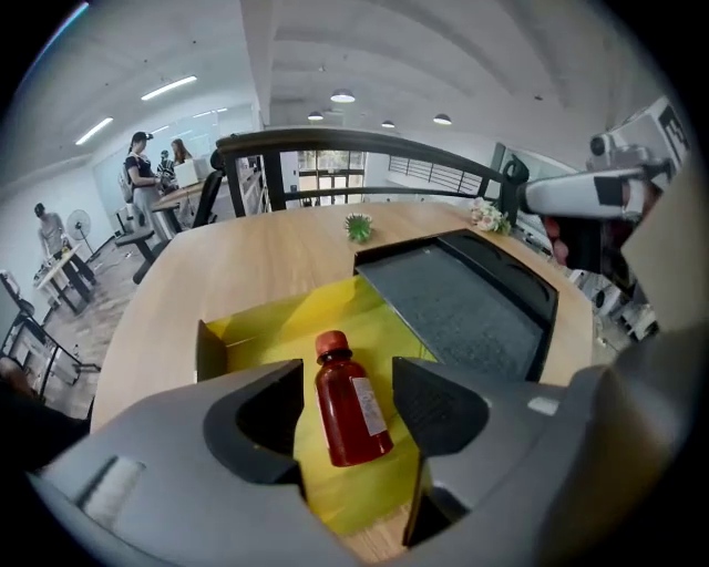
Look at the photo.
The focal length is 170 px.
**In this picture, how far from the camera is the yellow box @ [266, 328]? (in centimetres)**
Somewhere near 18.2 cm.

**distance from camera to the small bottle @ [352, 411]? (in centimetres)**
The depth is 9.7 cm.

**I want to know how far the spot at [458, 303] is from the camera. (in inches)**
Roughly 6.3 in from the viewpoint.

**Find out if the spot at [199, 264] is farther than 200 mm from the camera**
Yes

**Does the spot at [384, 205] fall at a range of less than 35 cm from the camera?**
No

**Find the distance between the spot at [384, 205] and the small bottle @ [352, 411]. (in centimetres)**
About 65.7 cm, straight-line.

